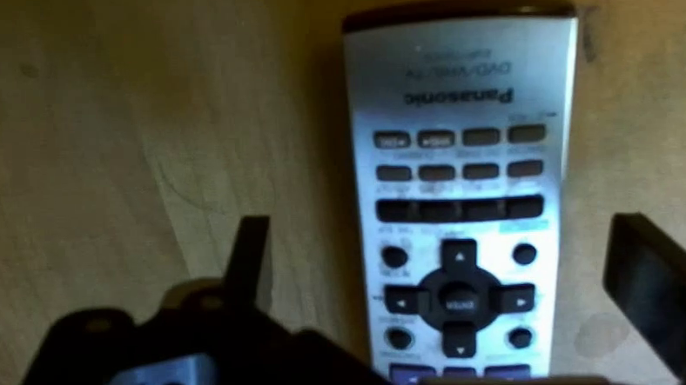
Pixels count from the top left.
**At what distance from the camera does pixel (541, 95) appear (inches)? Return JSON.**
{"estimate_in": 5.9}

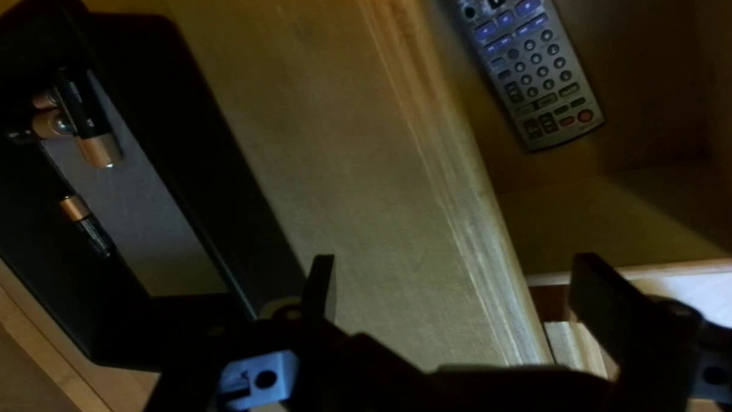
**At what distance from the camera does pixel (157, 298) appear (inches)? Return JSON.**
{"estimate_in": 12.2}

